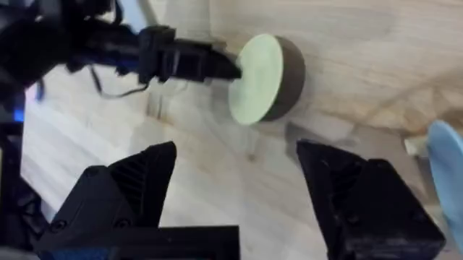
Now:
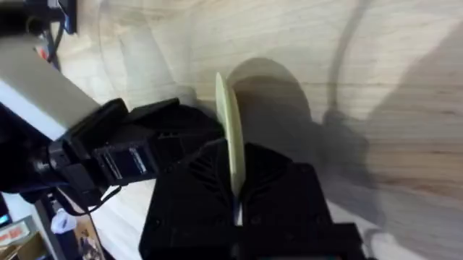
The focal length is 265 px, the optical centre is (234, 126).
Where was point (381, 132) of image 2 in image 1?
[334, 87]
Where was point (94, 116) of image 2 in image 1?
[160, 27]
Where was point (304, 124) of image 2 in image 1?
[294, 78]
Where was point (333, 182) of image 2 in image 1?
[299, 114]
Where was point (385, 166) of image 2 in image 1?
[330, 106]
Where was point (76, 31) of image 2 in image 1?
out of view
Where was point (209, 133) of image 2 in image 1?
[233, 68]
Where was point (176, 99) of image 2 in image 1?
[209, 43]
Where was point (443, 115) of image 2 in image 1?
[363, 83]
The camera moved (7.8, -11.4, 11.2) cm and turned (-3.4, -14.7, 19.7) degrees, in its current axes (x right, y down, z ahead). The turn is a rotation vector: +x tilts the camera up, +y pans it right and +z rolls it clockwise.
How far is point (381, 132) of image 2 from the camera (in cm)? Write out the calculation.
In image 1: (334, 87)
Lens distortion: small
Corrected for the turn = (334, 87) rotated by (3.4, 14.7, -19.7) degrees = (397, 15)
Parallax in y = 15 - 132 = -117 px
Pixels from centre = 15 - 126 = -111 px
Depth = (focal length × move down - pixels from centre × move ahead) / parallax = (265 × (-11.4) - (-111) × 11.2) / (-117) = (-3021 - (-1243.2)) / (-117) = -1777.8 / (-117) = 15.2 cm
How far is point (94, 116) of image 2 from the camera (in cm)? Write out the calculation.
In image 1: (160, 27)
Lens distortion: small
Corrected for the turn = (160, 27) rotated by (3.4, 14.7, -19.7) degrees = (197, 33)
Parallax in x = 197 - 94 = 103 px
Pixels from centre = 197 - 234 = -37 px
Depth = (focal length × move right - pixels from centre × move ahead) / parallax = (265 × 7.8 - (-37) × 11.2) / 103 = (2067 - (-414.4)) / 103 = 2481.4 / 103 = 24.1 cm
